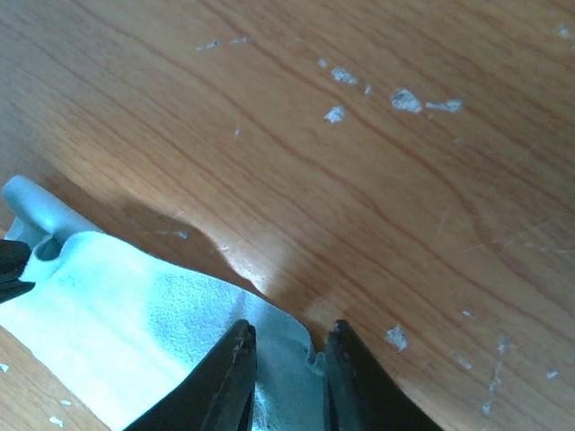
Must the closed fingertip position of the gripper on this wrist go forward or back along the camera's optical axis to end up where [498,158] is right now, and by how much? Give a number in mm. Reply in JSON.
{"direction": "back", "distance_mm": 18}

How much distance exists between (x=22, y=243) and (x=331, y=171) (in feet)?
0.312

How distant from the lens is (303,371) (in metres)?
0.097

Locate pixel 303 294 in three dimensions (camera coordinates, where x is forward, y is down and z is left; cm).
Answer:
(9.7, 2.2, -0.4)

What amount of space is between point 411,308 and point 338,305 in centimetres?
1.9

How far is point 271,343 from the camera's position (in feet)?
0.323

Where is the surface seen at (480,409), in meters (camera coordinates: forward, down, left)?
(0.089, 0.050, -0.050)

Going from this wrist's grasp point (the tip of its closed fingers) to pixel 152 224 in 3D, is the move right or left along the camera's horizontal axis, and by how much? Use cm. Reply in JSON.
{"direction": "left", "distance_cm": 4.3}

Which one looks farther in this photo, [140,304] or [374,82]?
[140,304]

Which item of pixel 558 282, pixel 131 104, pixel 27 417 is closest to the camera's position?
pixel 558 282

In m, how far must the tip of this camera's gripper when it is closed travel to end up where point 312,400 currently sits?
0.020

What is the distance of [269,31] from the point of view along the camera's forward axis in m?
0.087

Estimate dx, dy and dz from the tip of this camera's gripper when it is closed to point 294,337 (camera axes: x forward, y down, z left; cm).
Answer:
(0.2, 0.2, 0.0)

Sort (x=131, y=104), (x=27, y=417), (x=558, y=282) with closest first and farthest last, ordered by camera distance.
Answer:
(x=558, y=282), (x=131, y=104), (x=27, y=417)

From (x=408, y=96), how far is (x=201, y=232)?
66 mm

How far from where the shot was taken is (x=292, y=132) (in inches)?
3.53

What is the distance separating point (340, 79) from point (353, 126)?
0.012m

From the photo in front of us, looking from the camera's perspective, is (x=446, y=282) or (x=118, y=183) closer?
(x=446, y=282)

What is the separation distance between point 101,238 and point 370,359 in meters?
0.085

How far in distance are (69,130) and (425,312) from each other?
4.61 inches

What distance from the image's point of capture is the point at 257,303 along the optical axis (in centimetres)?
10.1

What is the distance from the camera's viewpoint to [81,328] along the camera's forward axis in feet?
0.396

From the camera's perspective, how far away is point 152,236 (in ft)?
0.353

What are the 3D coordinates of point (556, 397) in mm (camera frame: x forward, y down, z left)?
(84, 44, -65)

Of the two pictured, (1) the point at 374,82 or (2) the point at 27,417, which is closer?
(1) the point at 374,82

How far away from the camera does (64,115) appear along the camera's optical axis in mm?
109

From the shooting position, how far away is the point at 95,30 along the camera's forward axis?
3.94 inches
